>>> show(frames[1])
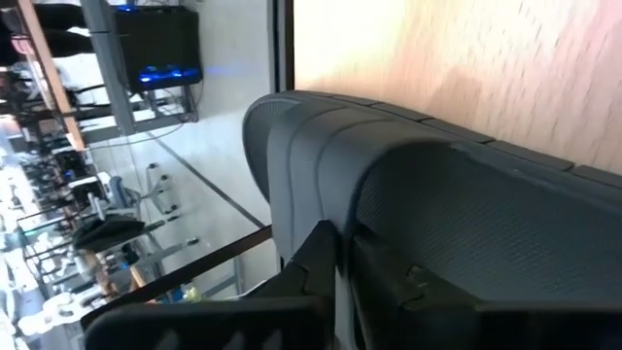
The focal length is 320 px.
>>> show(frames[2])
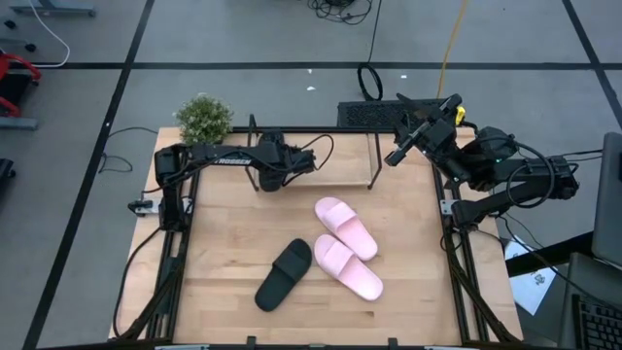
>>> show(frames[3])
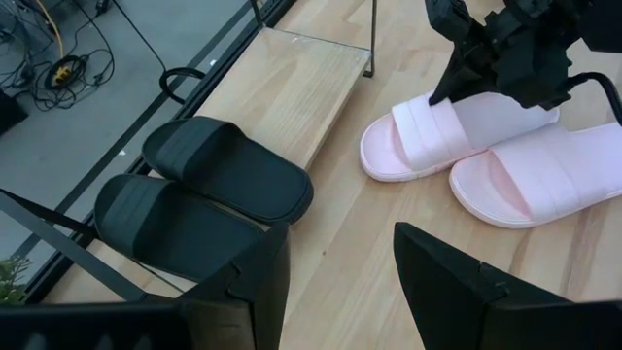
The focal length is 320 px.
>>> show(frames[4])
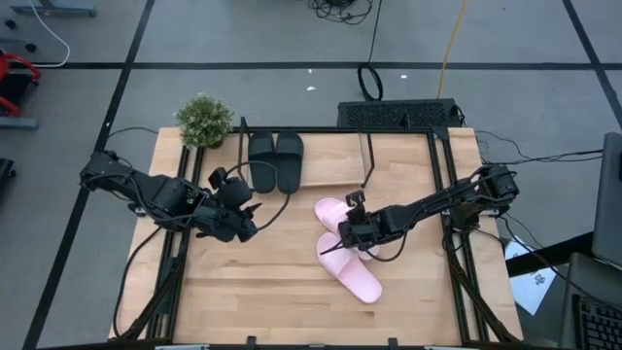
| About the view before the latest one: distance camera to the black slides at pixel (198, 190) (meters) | 0.4 |
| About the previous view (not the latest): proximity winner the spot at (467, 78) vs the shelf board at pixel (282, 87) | spot at (467, 78) |
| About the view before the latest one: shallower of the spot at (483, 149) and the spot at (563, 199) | spot at (563, 199) |
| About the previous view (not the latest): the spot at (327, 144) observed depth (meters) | 0.5 |
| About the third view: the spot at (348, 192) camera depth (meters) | 0.4 |
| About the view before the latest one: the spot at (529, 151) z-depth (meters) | 0.3 |
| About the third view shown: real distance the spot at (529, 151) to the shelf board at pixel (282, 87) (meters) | 0.3 |
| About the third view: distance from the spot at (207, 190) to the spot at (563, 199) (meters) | 0.4 |
